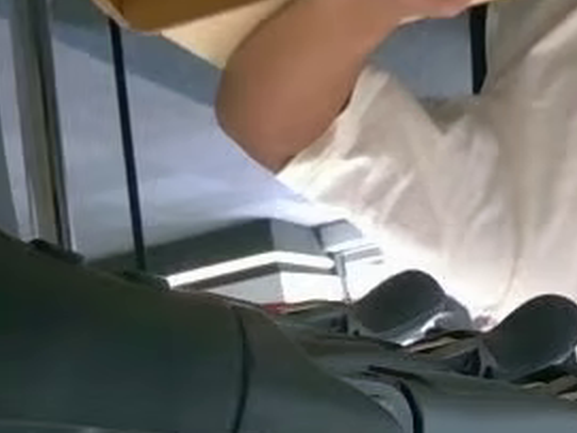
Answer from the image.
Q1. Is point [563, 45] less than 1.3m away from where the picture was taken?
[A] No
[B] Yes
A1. B

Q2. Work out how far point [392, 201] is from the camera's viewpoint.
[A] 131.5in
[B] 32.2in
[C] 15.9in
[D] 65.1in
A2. B

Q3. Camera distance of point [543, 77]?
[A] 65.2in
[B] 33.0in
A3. B

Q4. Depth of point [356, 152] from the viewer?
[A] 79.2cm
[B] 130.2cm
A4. A

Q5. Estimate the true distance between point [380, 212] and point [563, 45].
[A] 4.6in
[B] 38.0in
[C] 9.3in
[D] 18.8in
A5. C

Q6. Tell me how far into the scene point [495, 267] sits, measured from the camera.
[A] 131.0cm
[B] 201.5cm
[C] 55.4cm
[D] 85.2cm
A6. D

